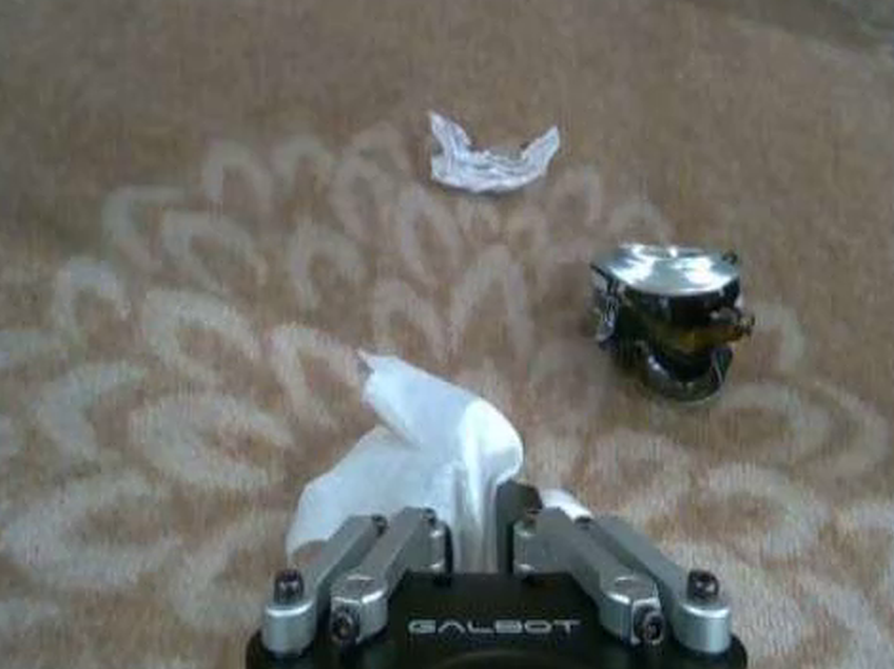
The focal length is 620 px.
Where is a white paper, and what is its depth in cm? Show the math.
Position in the image: (463, 168)
Edge pixels: (439, 150), (548, 164)
Size in the image = √((548 - 439)² + (164 - 150)²) = 110 px
Real size ≈ 6.6 cm
Depth = focal length × real size / size in the image = 620 × 6.6 / 110 = 37.2 cm
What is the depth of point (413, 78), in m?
0.43
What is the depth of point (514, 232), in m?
0.35
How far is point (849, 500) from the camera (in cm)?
28.0
